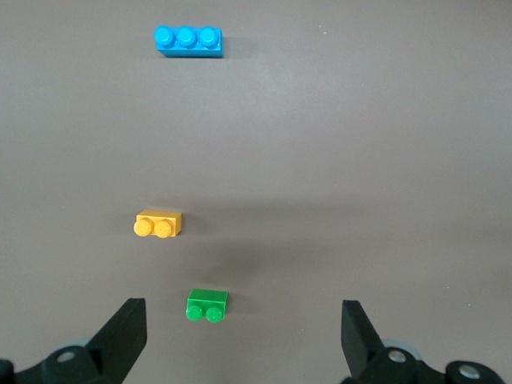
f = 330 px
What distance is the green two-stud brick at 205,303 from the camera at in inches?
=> 21.4 inches
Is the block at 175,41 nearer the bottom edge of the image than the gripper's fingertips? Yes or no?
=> No
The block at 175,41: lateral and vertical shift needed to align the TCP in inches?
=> Left by 4.8 inches and up by 9.3 inches
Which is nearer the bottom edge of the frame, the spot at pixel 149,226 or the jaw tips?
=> The jaw tips
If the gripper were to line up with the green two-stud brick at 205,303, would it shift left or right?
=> Left
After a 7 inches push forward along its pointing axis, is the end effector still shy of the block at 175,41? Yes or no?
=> Yes
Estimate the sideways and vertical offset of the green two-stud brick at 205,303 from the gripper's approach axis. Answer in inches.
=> Left by 3.5 inches and down by 6.6 inches
